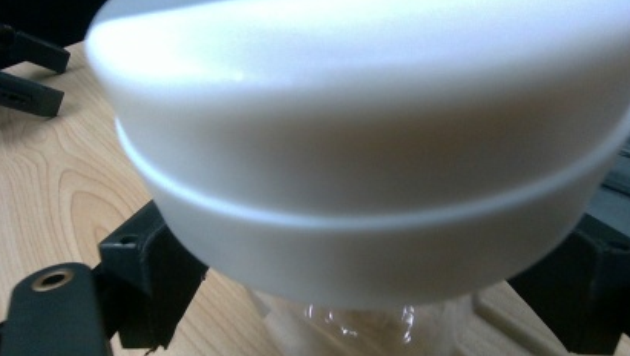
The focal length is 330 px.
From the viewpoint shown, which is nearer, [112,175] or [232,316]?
[232,316]

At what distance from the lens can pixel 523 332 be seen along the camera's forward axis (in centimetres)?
11.6

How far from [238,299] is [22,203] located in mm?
160

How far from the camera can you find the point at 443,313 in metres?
0.117

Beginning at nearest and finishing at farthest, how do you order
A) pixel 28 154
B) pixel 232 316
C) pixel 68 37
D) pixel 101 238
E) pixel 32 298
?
pixel 32 298, pixel 232 316, pixel 101 238, pixel 28 154, pixel 68 37

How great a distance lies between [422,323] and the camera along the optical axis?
10.7cm

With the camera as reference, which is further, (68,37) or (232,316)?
(68,37)

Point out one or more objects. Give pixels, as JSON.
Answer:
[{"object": "jar", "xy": [359, 149]}]

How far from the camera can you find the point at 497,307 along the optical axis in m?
0.123

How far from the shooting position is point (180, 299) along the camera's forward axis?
73mm

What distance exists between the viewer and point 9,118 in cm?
27.4

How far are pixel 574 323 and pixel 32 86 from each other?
1.087ft

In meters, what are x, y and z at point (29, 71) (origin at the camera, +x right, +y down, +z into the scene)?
(-0.291, -0.109, 0.338)

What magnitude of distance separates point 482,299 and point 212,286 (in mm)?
109

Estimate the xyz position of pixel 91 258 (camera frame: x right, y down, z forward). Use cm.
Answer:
(-11.0, 3.9, 16.2)

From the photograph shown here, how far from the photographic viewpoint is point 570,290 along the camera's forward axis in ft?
0.216

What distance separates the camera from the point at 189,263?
0.250ft
